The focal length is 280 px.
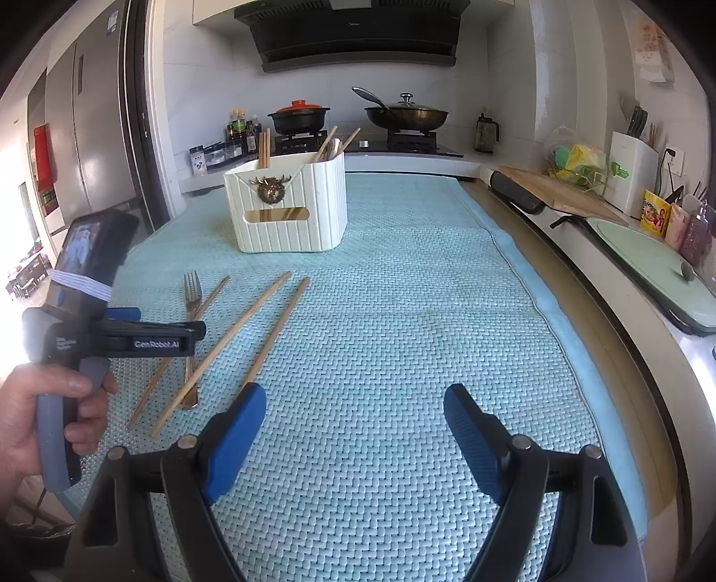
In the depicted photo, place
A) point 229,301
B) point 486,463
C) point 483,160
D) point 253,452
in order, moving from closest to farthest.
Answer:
point 486,463 < point 253,452 < point 229,301 < point 483,160

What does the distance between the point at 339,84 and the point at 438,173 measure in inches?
30.64

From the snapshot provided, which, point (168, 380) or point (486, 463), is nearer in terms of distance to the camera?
point (486, 463)

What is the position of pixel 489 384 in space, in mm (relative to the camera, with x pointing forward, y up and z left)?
(197, -60, -110)

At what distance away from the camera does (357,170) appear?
739 mm

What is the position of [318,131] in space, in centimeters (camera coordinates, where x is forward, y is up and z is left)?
(93.9, 71.9, 14.2)

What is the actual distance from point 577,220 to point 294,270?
42.8 centimetres

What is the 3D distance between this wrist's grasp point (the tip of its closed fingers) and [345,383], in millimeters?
82

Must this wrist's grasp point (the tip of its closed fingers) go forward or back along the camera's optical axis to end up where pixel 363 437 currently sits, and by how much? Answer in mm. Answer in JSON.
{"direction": "forward", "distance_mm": 43}

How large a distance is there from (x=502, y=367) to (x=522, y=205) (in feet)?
1.347

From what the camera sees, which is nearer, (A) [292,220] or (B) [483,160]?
(A) [292,220]

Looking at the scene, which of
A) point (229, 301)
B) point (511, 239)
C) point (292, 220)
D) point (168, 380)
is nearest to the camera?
point (168, 380)

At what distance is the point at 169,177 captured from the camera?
2.371ft

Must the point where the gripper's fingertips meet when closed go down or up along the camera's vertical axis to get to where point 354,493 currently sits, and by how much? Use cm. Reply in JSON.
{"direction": "down", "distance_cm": 7.5}

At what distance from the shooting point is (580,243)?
28.5 centimetres

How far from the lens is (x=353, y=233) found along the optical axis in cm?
41.7

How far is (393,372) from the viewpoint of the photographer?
8.44 inches

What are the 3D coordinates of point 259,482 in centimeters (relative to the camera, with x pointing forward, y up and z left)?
(14.5, -11.1, 6.1)

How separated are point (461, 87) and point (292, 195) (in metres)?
1.231

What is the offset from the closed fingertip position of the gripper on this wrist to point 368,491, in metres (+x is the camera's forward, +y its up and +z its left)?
(0.012, -0.074, -0.008)

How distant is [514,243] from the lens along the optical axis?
1.282 ft

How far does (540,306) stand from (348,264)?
24.1cm

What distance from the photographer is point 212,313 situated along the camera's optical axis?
28.3 cm

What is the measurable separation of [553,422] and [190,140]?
1255 mm

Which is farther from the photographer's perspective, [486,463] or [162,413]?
[162,413]

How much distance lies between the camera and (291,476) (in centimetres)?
15.0

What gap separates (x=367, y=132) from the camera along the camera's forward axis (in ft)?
3.716
